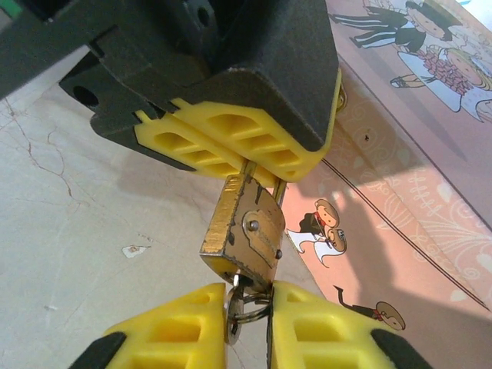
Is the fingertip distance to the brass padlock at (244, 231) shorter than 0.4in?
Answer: no
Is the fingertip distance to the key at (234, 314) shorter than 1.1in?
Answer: yes
